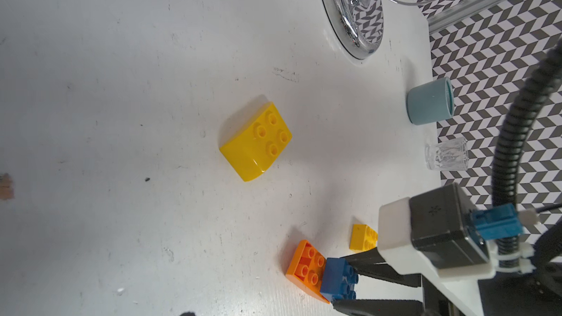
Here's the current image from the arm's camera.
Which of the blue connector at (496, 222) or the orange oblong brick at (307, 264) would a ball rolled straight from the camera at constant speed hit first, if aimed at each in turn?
The blue connector
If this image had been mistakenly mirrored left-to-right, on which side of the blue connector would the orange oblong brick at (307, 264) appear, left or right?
Right
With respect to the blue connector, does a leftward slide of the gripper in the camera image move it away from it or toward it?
Away from it
